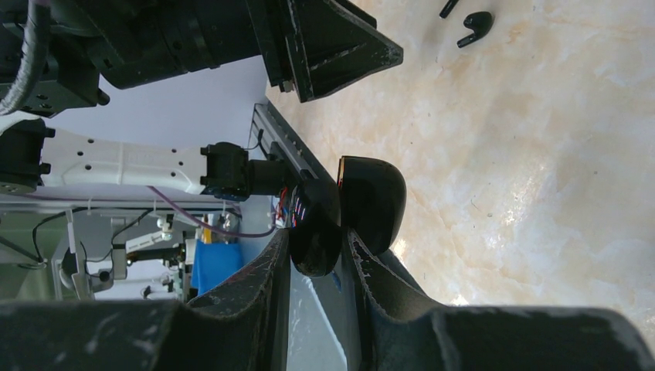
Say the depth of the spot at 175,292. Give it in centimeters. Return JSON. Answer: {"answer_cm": 326.5}
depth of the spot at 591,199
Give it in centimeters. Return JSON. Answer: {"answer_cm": 17.8}
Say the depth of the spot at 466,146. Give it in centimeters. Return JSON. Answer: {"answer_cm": 25.2}
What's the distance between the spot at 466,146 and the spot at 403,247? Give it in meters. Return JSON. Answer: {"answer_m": 0.114}
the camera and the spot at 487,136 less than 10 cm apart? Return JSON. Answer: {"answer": false}
